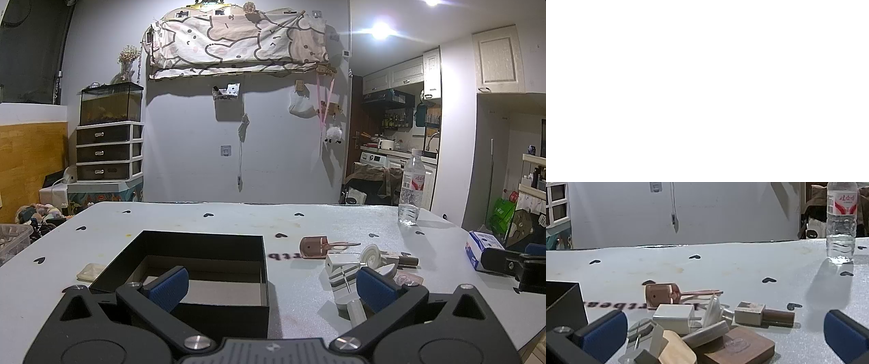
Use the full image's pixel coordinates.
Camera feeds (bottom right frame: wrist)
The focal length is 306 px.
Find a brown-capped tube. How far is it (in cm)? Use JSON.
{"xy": [764, 315], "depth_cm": 41.1}
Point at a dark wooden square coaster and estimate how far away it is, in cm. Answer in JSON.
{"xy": [738, 347], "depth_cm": 33.6}
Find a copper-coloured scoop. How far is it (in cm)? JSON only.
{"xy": [661, 292], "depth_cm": 47.4}
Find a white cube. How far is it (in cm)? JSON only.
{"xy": [672, 317], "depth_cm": 39.0}
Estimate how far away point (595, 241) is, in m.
1.411
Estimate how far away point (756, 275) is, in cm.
59.9
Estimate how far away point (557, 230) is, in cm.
125.5
